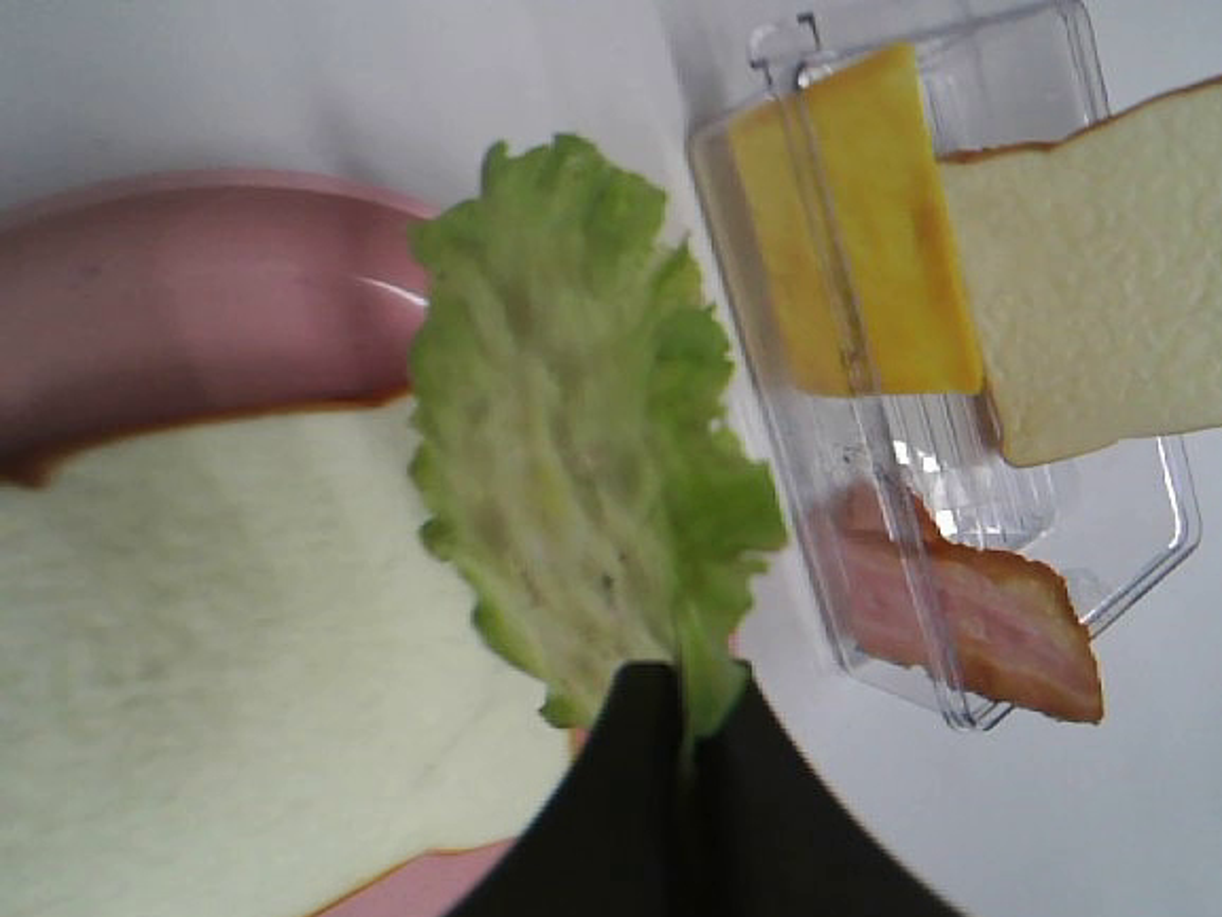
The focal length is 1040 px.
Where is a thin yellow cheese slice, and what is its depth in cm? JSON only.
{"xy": [869, 126], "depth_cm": 23.9}
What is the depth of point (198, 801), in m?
0.19
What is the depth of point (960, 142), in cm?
35.2
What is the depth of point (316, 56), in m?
0.24
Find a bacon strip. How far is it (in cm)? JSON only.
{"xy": [1023, 644], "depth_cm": 25.6}
